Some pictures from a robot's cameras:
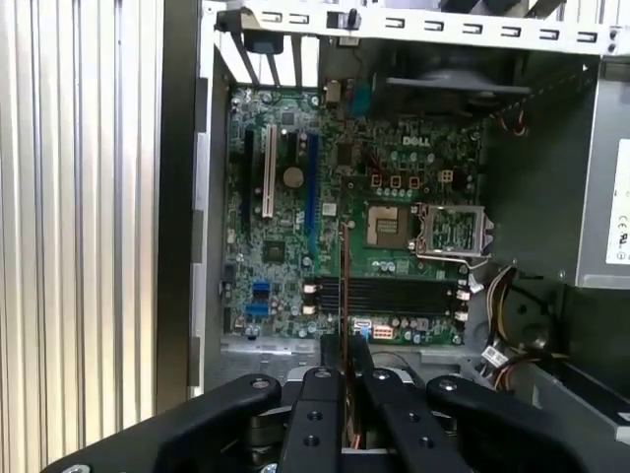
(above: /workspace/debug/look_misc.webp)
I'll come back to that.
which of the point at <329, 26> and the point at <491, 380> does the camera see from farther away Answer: point at <491, 380>
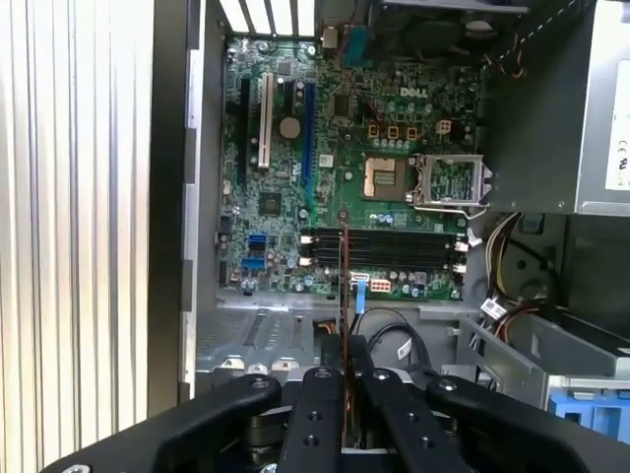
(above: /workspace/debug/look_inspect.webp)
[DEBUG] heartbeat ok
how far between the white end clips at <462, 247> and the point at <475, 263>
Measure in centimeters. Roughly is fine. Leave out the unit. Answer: 4
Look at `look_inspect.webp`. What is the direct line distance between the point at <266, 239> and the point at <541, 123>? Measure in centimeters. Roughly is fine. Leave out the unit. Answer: 25
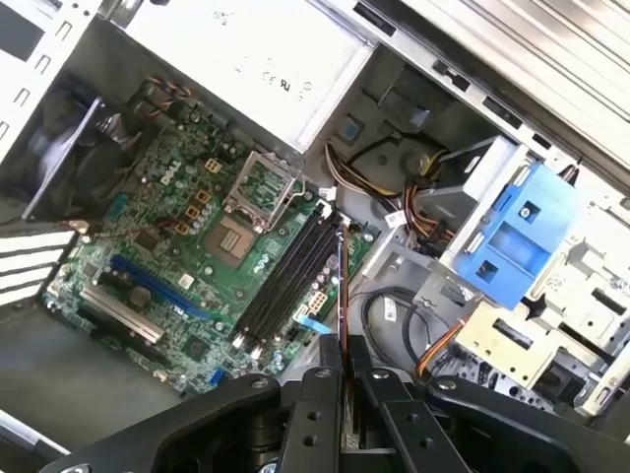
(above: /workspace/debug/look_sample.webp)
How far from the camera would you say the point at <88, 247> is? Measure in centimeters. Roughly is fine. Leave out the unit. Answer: 38
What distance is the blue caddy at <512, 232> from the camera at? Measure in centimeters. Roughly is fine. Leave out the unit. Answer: 24
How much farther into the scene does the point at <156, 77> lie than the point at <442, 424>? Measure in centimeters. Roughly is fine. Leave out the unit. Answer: 20
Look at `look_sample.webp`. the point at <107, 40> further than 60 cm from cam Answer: No.
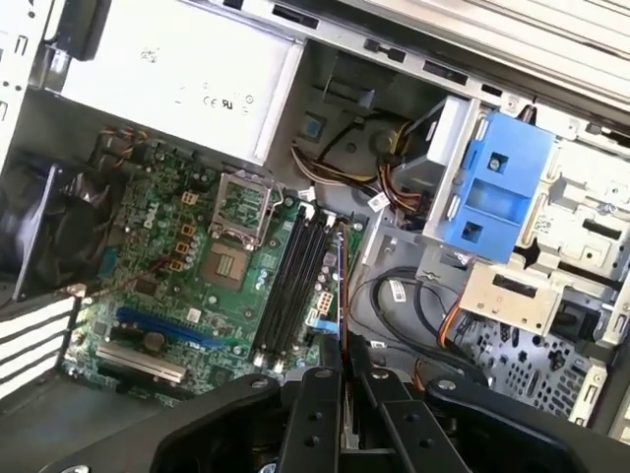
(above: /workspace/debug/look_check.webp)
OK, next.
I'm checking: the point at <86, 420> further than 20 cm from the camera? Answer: Yes.
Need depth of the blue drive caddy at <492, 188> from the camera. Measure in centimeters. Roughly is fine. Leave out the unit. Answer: 23
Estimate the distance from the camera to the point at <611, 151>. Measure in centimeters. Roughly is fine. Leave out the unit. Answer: 23
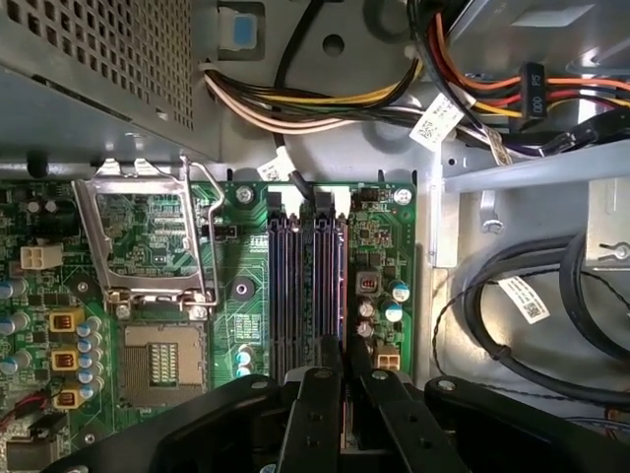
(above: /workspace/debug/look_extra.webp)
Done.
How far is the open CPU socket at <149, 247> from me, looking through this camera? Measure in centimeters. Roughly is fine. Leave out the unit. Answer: 18
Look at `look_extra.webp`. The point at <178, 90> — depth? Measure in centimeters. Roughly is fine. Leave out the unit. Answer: 13
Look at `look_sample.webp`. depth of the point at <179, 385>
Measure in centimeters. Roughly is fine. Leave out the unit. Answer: 39
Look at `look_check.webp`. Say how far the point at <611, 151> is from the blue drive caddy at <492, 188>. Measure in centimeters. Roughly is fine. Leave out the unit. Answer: 8
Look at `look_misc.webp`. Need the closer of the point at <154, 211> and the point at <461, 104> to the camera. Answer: point at <461, 104>
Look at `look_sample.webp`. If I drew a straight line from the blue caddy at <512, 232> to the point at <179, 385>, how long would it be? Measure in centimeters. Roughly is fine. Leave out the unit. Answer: 34
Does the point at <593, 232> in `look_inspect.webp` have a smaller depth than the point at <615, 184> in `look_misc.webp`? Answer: No.
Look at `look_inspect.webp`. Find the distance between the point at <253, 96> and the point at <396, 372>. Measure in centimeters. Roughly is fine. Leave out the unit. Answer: 32
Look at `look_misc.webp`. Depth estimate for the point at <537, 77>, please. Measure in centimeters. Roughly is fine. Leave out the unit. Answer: 28
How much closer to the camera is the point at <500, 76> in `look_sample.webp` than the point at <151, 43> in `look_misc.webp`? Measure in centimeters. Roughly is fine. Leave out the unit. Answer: 16
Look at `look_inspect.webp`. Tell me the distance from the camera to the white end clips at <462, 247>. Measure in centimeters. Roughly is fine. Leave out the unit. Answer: 37
